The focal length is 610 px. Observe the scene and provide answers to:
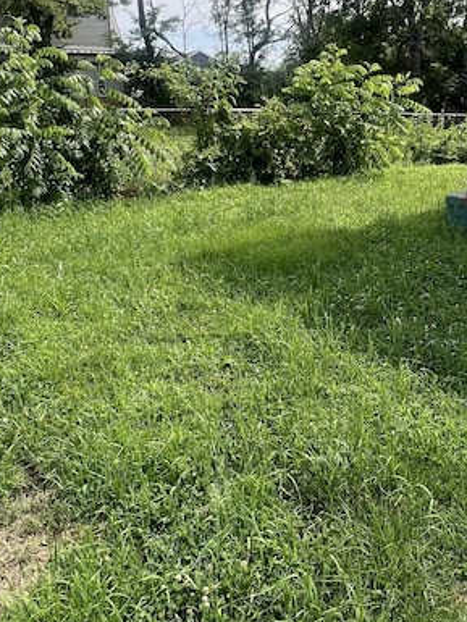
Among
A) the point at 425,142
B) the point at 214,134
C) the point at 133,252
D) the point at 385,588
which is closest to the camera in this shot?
the point at 385,588

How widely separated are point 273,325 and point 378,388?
963 millimetres

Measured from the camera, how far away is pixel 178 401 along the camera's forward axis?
3.04m

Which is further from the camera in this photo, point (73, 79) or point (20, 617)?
point (73, 79)

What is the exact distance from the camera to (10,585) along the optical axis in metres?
2.17

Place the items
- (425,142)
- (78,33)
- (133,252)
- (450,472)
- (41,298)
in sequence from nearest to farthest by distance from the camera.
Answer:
(450,472), (41,298), (133,252), (425,142), (78,33)

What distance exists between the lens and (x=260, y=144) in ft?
30.2

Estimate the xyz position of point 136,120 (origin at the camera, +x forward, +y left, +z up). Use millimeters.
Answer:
(8206, 1277, 2624)

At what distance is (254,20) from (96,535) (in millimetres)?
33253

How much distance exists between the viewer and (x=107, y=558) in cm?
217

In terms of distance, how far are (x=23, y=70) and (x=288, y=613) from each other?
22.9 feet

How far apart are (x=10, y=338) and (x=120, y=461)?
1.59 m

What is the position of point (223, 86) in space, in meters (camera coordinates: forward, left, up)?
(9.07, 0.12, 3.48)

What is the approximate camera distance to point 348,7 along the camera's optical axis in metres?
25.1

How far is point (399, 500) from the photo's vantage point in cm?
228

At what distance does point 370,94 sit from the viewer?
9.44m

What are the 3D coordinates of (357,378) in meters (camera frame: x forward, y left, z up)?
(3.13, -0.66, -0.34)

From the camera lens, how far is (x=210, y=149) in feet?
30.1

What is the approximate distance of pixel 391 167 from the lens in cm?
1019

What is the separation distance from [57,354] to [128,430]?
0.96 metres

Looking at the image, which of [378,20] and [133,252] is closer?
[133,252]

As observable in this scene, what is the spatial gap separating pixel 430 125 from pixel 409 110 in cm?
275

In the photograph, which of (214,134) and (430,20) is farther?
(430,20)
